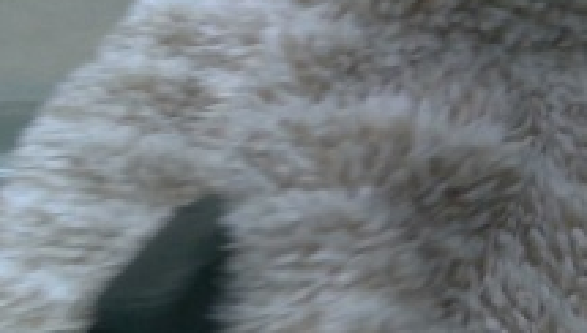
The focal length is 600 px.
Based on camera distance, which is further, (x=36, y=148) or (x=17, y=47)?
(x=17, y=47)

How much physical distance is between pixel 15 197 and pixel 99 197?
1.4cm

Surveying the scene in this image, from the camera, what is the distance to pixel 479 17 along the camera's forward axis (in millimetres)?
80

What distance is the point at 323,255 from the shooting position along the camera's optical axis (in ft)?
0.263

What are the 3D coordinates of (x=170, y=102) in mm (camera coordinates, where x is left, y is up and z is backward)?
(18, 10, -96)

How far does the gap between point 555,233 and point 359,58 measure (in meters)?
0.037

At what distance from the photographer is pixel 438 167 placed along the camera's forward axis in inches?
3.07

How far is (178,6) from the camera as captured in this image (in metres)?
0.100

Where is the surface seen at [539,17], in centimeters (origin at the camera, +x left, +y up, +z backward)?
(-3.4, 2.1, -7.8)

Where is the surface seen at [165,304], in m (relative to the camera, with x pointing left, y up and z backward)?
(0.014, -0.016, -0.071)

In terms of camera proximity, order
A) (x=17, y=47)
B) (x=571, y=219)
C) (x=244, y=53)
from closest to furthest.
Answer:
(x=571, y=219)
(x=244, y=53)
(x=17, y=47)

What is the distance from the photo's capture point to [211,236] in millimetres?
82

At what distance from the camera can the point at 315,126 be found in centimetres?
8.5

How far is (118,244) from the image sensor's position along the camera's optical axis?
90 mm

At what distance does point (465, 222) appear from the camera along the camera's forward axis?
7.8cm

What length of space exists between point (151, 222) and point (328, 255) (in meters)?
0.027

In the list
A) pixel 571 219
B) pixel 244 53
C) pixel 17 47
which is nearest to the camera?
pixel 571 219

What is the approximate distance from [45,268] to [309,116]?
4.4cm

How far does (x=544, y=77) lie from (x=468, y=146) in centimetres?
1.5

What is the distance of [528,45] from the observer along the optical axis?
0.261 ft

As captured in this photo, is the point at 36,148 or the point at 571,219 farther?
the point at 36,148
